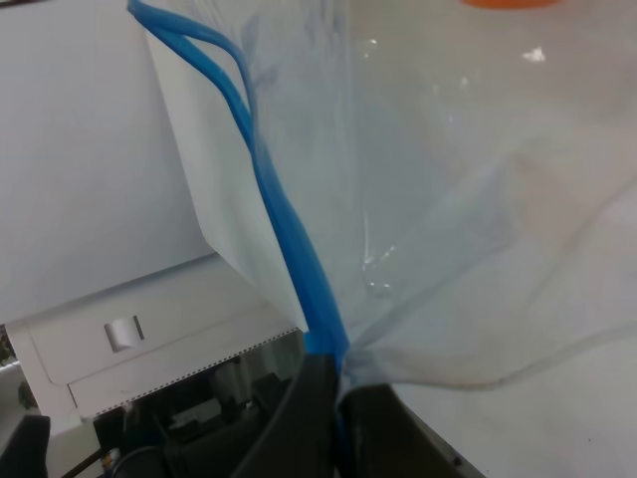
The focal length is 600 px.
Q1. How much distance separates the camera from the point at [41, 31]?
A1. 667 millimeters.

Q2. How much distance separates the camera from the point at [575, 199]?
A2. 240 millimeters.

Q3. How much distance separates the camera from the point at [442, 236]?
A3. 330 millimeters.

